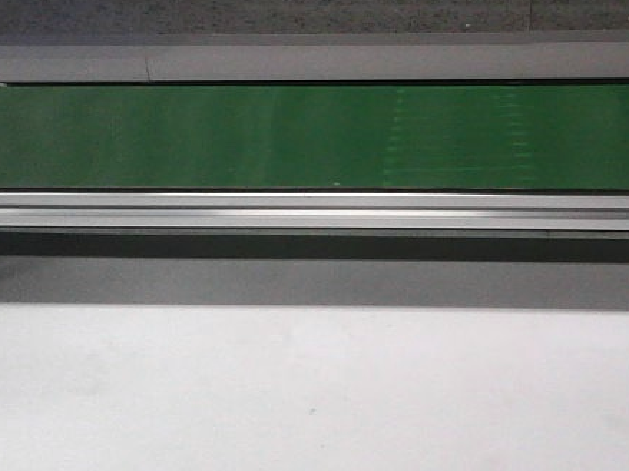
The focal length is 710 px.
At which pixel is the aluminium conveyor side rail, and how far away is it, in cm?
(323, 212), 36.7 cm
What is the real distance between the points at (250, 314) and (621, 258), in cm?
21.4
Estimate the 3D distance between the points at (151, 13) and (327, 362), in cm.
44.9
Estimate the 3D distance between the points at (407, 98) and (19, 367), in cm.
26.7
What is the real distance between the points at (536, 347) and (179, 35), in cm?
49.1
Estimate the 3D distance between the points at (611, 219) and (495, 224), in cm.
5.9
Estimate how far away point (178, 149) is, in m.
0.401
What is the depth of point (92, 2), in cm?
66.2
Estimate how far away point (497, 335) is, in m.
0.356
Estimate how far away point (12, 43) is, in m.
0.697
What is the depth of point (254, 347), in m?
0.352
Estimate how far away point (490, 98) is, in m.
0.466
